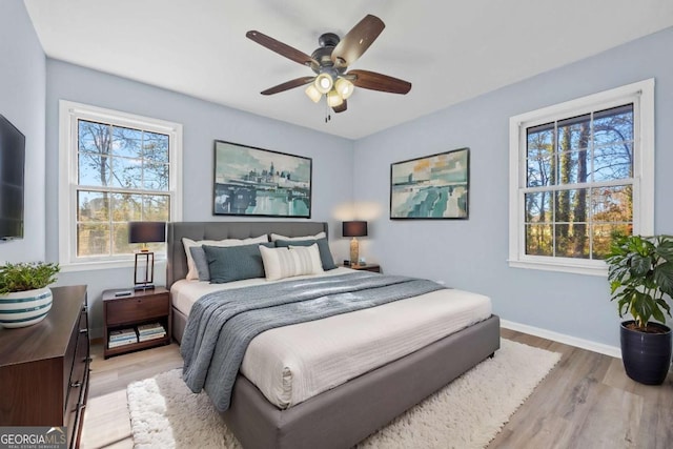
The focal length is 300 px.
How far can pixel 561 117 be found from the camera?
3004 millimetres

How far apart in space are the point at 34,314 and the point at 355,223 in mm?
3768

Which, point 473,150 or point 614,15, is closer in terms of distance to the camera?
point 614,15

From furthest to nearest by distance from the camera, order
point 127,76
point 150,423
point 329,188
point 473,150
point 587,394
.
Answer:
point 329,188, point 473,150, point 127,76, point 587,394, point 150,423

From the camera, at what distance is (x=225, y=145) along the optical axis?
3768 millimetres

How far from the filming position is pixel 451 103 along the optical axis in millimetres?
3754

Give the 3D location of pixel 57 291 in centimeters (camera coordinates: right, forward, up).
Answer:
(-175, 187, -42)

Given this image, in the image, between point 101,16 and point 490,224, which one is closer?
point 101,16

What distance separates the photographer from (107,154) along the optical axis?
311 cm

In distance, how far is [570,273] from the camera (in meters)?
2.90

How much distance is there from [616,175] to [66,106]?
16.7ft

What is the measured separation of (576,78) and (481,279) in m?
2.24

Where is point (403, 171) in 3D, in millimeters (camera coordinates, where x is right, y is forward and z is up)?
(991, 4418, 780)

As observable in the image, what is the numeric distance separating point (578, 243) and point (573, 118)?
1241 millimetres

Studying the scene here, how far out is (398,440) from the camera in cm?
164

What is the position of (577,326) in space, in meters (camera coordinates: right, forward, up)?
(2.31, 2.85, -0.98)

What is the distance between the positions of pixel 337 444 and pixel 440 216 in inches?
122

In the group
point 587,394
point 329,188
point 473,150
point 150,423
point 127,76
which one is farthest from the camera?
point 329,188

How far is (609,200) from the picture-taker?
2.74m

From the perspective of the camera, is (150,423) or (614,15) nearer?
(150,423)

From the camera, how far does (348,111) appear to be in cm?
399

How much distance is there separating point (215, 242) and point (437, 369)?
259 cm

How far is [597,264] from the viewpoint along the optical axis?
2730 millimetres
